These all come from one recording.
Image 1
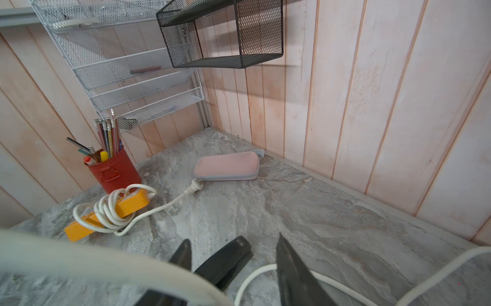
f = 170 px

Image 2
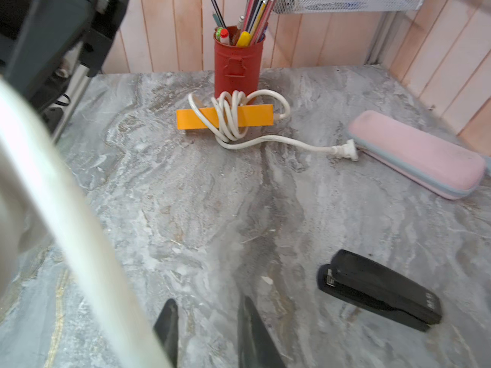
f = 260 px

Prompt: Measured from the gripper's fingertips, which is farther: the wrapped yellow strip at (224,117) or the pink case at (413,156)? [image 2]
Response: The pink case

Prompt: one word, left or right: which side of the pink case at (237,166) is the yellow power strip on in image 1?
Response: Left

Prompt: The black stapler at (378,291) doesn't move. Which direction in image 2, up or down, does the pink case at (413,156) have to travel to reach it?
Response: Down

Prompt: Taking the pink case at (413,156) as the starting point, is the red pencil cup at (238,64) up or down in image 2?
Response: Up

